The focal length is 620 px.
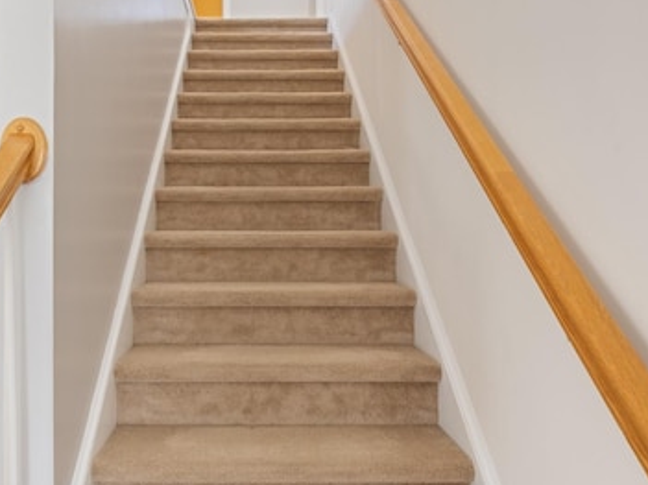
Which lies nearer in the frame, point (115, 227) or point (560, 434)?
point (560, 434)

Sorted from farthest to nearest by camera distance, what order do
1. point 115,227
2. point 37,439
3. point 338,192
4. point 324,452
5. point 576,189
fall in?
point 338,192 > point 115,227 > point 324,452 > point 37,439 > point 576,189

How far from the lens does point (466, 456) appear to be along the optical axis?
1.51m

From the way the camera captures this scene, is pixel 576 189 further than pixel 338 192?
No

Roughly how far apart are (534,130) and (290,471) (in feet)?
3.08

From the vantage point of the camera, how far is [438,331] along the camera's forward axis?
1.77 metres

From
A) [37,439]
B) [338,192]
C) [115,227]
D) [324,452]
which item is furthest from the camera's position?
[338,192]

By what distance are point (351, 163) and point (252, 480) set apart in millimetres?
1558

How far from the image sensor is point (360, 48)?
3030mm

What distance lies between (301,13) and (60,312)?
5364 mm

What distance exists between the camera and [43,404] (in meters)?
1.24

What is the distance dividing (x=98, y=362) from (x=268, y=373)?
450 mm

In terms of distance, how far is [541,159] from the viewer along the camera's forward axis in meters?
1.16

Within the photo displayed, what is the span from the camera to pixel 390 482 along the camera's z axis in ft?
4.85

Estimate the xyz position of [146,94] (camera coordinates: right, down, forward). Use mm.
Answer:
(-678, -564, 2344)

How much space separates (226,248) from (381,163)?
73cm

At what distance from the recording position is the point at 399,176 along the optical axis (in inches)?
88.7

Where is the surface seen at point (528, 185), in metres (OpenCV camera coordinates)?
(0.40, -0.11, 1.20)

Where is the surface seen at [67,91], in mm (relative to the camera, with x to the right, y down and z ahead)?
(-563, -332, 1340)

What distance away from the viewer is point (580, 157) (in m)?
1.02

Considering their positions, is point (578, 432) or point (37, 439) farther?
point (37, 439)

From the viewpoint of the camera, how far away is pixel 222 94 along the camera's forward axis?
3105mm

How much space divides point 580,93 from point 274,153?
1747mm
